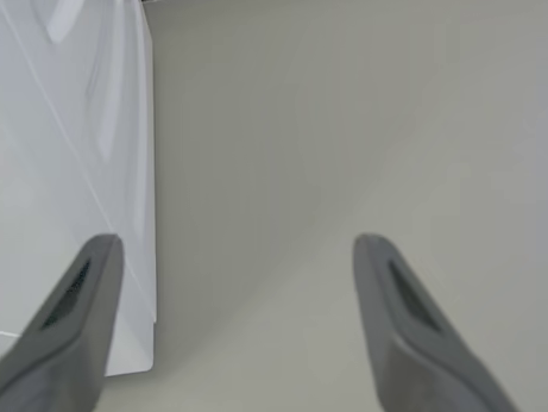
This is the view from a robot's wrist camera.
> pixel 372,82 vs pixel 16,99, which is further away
pixel 372,82
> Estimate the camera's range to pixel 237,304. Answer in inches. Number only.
21.0
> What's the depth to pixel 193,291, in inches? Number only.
21.4
